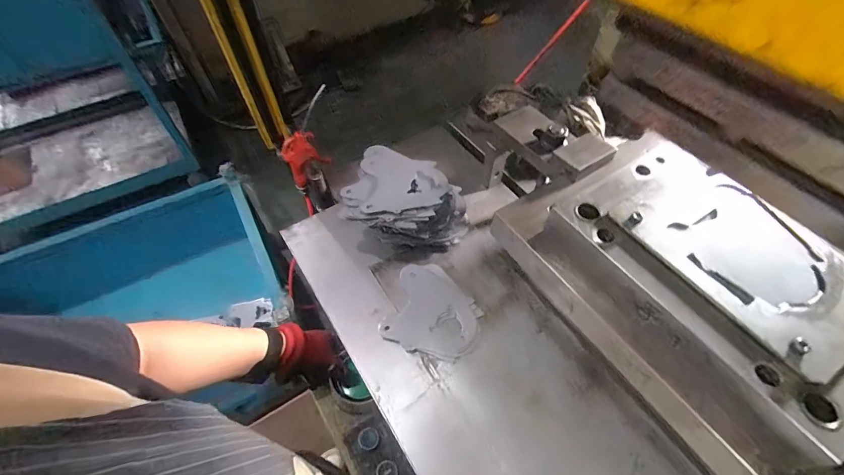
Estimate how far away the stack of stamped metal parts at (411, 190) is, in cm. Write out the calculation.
Endpoints: (340, 202), (465, 203)
Actual span ≈ 21.1 cm
Apparent span = √((465 - 340)² + (203 - 202)²) = 125 px
Focal length ≈ 390 px
Distance = focal length × actual span / apparent span = 390 × 21.1 / 125 = 65.8 cm
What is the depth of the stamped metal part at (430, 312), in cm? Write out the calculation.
Endpoints: (385, 317), (470, 351)
Actual span ≈ 14.0 cm
Apparent span = √((470 - 385)² + (351 - 317)²) = 92 px
Distance = focal length × actual span / apparent span = 390 × 14.0 / 92 = 59.3 cm
